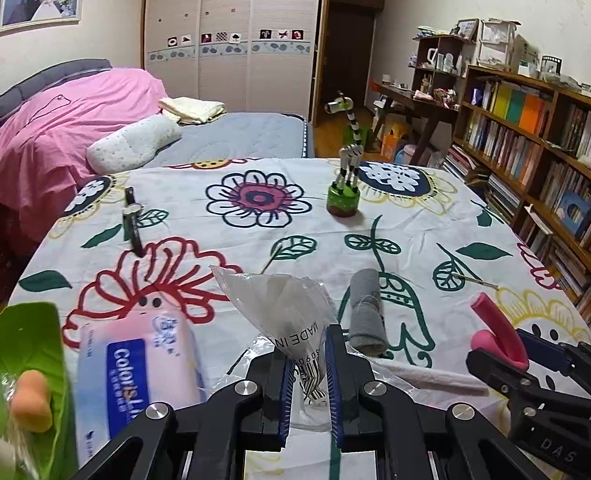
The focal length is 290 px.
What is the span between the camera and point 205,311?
0.832 ft

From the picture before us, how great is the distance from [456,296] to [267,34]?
3.684 metres

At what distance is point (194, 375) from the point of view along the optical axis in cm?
16.8

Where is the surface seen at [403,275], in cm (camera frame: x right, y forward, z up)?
(12.1, 30.7, -3.9)

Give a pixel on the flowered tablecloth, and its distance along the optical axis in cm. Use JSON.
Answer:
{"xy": [402, 201], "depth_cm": 44.1}

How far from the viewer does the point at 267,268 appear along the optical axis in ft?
0.991

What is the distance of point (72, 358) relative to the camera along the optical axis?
0.191m

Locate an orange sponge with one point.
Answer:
[32, 401]

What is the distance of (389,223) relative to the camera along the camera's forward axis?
387mm

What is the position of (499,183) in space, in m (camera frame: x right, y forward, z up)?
(0.997, 1.156, 0.297)

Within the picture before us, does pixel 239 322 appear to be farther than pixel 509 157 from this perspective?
No

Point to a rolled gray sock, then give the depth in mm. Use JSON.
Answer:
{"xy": [369, 312], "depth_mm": 239}

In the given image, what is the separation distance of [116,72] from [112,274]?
8.001 feet

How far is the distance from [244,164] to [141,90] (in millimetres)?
2014

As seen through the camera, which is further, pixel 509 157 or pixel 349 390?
pixel 509 157

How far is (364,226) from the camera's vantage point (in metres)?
0.377

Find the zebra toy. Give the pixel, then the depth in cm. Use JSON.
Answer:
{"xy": [347, 164], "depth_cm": 36.2}

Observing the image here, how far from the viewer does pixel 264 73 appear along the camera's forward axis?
3171 mm

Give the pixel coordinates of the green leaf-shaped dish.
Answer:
(2, 361)

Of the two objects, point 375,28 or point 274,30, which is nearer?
point 274,30

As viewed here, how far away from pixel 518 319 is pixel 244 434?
1.120 ft

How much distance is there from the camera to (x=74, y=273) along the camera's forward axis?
0.896 feet

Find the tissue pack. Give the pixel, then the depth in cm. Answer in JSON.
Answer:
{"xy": [138, 380], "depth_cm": 14.6}
